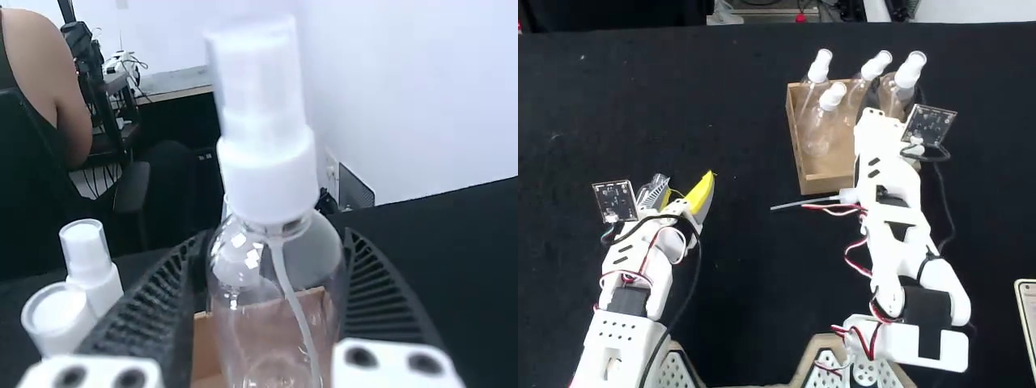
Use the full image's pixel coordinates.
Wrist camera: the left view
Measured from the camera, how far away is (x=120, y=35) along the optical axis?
1642 millimetres

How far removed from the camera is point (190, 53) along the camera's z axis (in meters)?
1.644

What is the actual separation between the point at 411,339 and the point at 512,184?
0.406m

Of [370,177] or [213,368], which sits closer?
[213,368]

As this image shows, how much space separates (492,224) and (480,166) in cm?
37.2

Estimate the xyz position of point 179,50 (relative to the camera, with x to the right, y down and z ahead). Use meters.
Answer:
(-0.334, -0.618, 1.643)

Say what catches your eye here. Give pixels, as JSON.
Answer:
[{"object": "capped bottle", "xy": [259, 324]}]

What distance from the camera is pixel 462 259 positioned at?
1.038 ft

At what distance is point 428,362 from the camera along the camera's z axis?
0.077 meters

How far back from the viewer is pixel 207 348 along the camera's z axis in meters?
0.250

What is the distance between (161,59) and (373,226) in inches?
60.54

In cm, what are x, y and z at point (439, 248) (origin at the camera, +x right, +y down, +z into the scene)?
(16.7, 5.4, 33.3)

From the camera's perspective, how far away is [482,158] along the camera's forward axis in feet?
2.152

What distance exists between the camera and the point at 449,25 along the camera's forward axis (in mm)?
646

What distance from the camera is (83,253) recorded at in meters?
0.155

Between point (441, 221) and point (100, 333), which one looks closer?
point (100, 333)

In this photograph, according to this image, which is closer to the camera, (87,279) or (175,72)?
(87,279)

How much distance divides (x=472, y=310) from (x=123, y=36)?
68.49 inches
